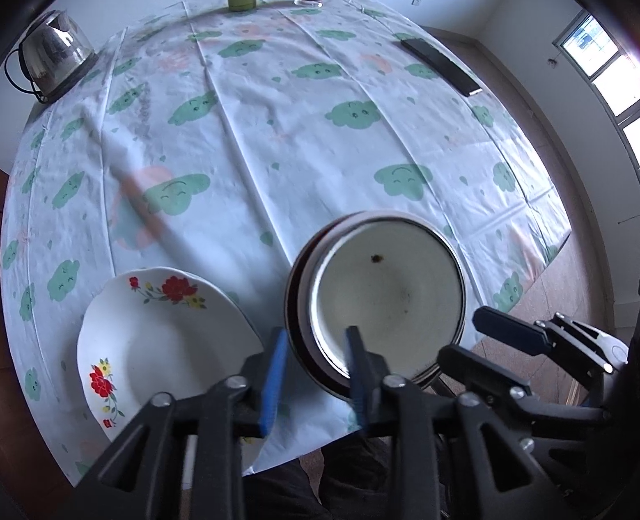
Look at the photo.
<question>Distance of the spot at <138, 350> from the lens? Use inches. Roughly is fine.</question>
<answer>6 inches</answer>
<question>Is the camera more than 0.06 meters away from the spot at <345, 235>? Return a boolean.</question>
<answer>true</answer>
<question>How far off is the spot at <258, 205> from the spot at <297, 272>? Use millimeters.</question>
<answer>98 millimeters</answer>
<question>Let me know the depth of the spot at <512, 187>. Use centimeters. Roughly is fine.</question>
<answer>27 centimeters</answer>
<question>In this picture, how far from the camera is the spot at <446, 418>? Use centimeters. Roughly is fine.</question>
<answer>6 centimeters</answer>
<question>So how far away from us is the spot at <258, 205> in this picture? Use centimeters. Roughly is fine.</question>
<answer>21 centimeters</answer>
